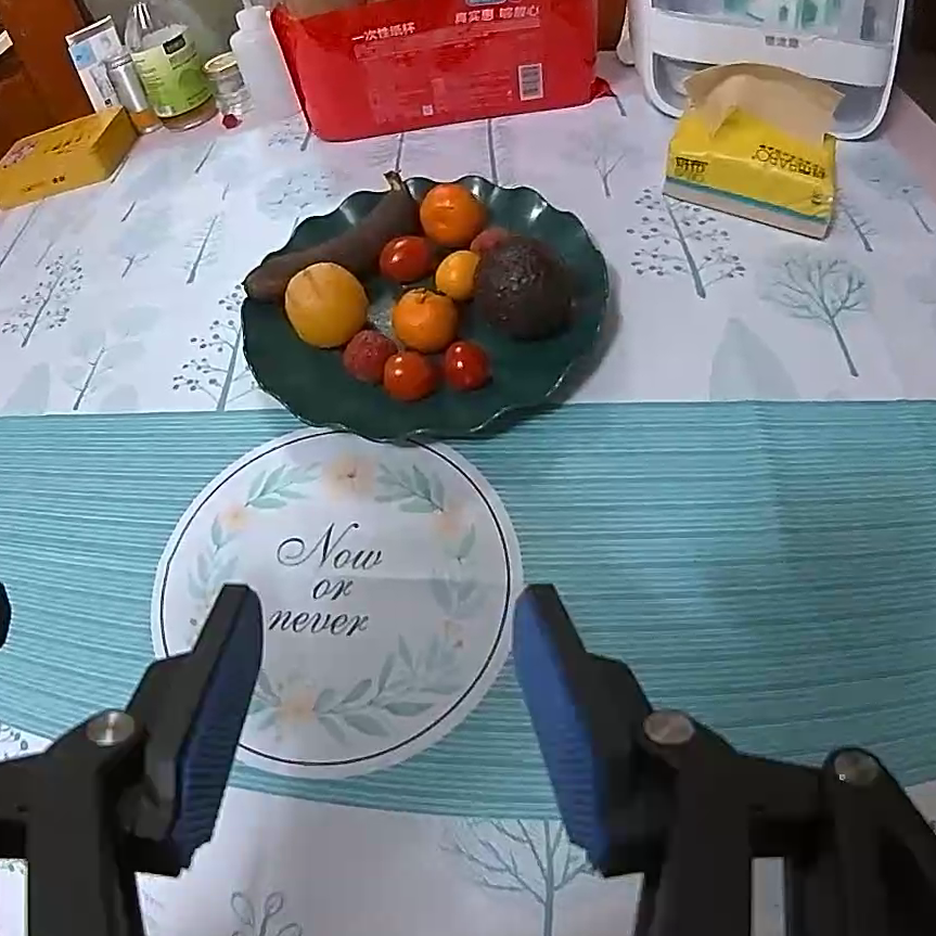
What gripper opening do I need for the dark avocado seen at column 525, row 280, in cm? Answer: About 5.6 cm.
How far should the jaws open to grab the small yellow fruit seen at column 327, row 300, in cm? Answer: About 5.0 cm.
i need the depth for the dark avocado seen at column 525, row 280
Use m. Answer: About 0.360 m.
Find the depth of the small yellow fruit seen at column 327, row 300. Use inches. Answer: About 15.5 in.
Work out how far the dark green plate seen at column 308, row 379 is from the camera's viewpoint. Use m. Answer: About 0.409 m.
